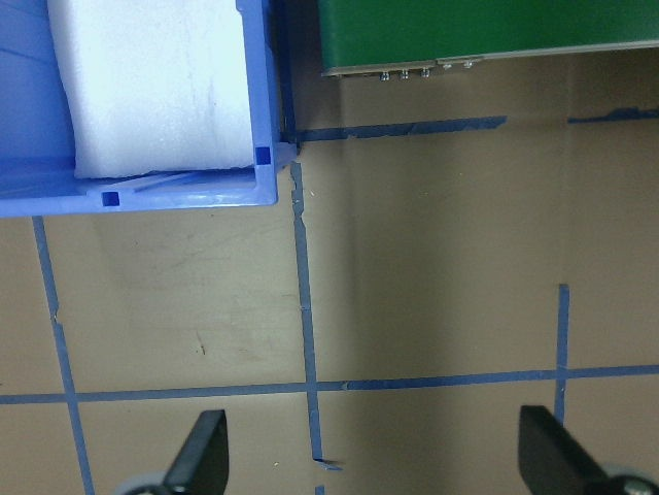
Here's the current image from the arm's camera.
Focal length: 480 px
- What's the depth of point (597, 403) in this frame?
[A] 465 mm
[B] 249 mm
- A
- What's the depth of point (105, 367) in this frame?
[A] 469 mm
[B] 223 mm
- A
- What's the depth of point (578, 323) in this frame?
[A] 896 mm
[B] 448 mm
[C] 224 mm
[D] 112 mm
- B
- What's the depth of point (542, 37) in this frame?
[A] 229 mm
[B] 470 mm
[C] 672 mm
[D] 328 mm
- D
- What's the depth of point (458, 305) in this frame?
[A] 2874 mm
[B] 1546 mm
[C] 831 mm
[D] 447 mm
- D
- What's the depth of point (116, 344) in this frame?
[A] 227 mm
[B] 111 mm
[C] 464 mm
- C
